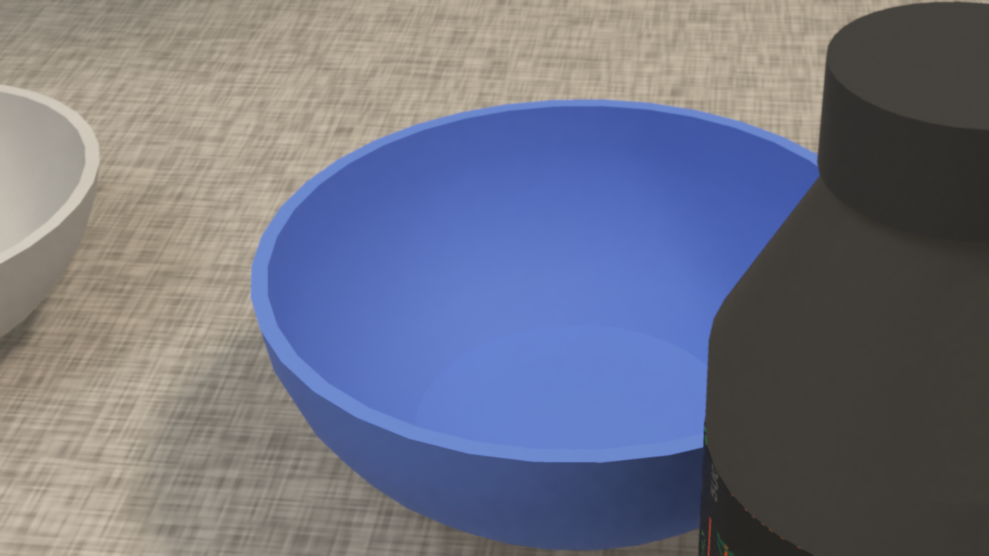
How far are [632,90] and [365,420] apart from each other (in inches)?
8.19

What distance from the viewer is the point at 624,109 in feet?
1.084

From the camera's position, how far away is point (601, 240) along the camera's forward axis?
33.8cm

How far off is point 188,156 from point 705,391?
0.166 meters

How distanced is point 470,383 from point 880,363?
161 millimetres

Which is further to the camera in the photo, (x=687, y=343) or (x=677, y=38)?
(x=677, y=38)

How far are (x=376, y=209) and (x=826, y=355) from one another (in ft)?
0.547

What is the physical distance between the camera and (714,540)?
195mm

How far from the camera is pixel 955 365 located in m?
0.163

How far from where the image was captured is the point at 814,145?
40.3 cm

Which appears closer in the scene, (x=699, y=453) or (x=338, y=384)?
(x=699, y=453)

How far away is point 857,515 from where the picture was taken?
170mm

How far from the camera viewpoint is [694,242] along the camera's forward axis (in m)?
0.331

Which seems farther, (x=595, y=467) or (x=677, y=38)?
(x=677, y=38)

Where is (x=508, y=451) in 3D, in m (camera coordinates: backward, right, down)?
(-0.240, 0.002, 0.027)

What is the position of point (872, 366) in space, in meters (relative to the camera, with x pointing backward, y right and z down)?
(-0.166, 0.040, 0.009)

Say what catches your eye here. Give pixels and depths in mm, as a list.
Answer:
- bowl (524, 310): 335 mm

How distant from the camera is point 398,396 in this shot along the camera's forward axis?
0.312m
